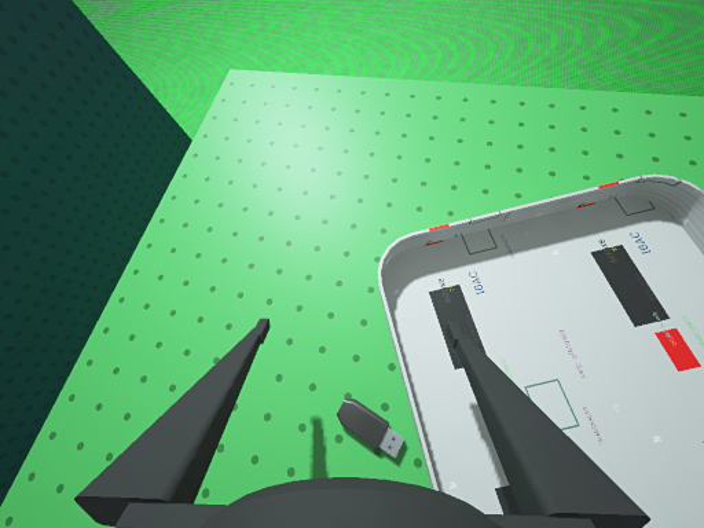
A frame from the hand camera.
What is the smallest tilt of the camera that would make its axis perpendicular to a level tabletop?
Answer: 21°.
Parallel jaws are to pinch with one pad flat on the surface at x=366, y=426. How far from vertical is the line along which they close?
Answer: 0°.
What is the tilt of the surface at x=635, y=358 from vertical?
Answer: 90°.
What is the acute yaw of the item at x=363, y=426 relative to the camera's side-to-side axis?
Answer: 31°.
